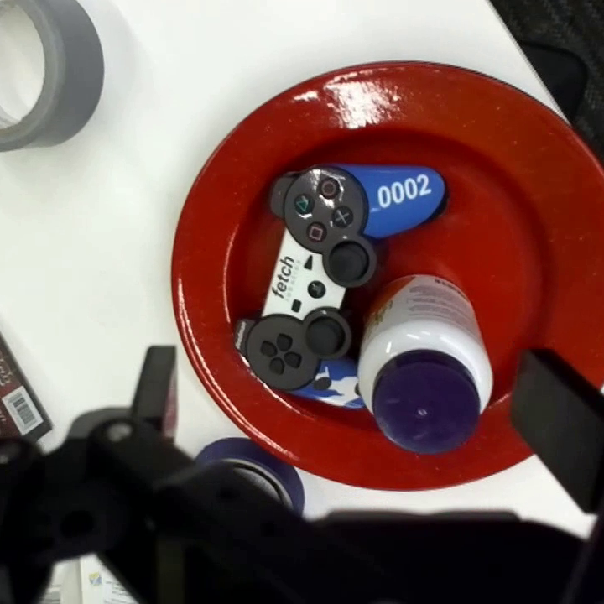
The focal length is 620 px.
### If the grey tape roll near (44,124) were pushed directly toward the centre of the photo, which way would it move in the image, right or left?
right

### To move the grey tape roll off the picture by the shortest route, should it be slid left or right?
left

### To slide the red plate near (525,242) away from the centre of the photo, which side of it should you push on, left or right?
left

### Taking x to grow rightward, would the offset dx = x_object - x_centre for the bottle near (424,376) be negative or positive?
positive

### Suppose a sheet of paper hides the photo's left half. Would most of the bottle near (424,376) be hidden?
no

